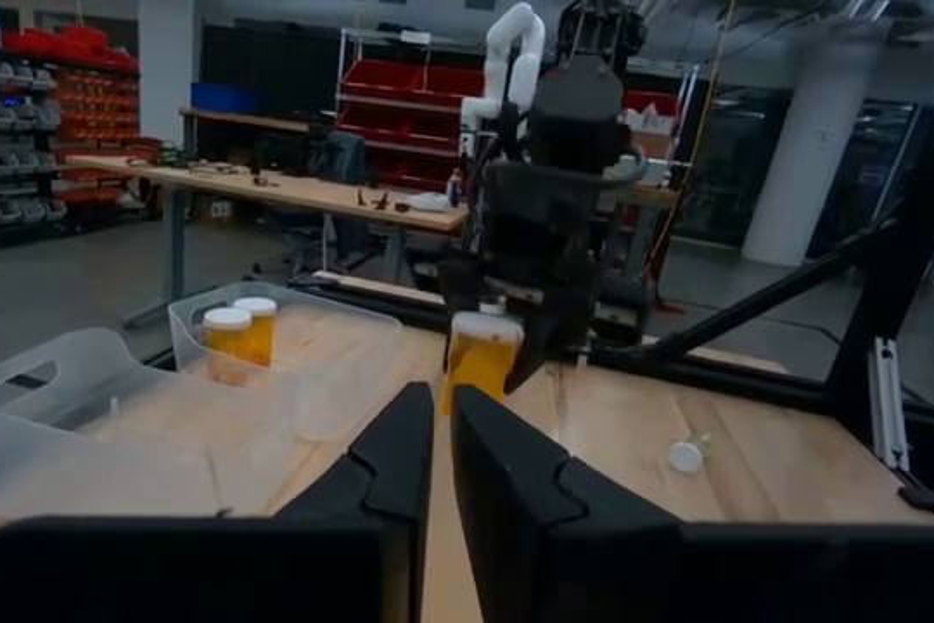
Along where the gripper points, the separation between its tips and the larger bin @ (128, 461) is 177mm.
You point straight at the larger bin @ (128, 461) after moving 166mm to the left and 133mm down.
